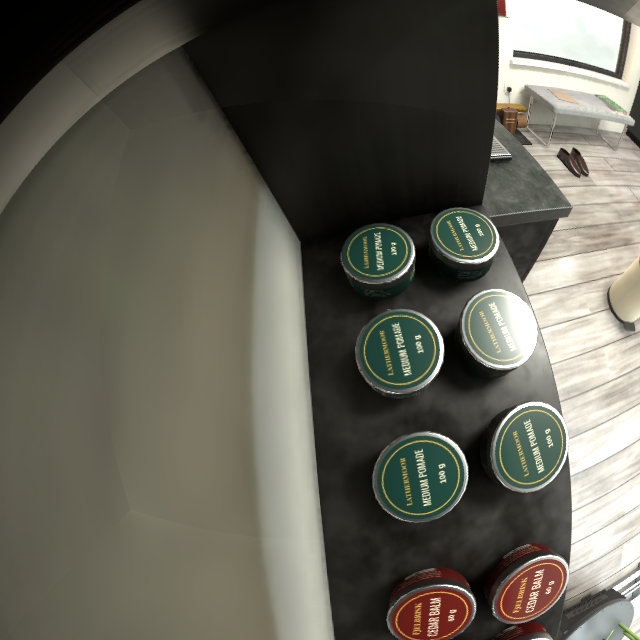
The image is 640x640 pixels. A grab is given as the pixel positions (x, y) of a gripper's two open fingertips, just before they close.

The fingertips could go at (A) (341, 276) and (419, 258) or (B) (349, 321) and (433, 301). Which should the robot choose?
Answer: A

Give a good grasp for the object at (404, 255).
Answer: [[339, 275], [422, 260]]

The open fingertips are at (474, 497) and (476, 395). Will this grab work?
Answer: No

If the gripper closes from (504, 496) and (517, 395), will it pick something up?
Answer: Yes

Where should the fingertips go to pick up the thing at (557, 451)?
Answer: [[507, 497], [524, 395]]

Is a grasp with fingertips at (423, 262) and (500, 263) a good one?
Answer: Yes

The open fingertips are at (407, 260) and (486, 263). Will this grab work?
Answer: No

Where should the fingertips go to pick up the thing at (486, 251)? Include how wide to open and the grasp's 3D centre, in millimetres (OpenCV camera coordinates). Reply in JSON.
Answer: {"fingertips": [[421, 240], [500, 262]], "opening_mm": 90, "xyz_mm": [149, -73, 264]}

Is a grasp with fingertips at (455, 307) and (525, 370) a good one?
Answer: Yes

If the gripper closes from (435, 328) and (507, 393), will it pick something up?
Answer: No

